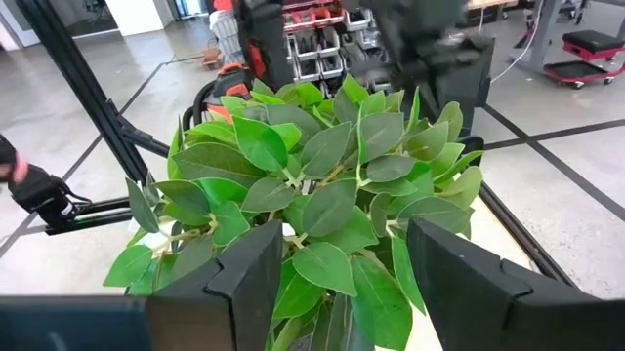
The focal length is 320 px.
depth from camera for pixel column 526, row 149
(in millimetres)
2062 millimetres
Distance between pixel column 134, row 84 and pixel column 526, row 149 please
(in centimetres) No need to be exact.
447 centimetres
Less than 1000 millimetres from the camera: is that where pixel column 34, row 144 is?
no
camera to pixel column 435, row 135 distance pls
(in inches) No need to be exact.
7 inches
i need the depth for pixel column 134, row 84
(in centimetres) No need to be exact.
417 centimetres
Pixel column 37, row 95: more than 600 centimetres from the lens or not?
no
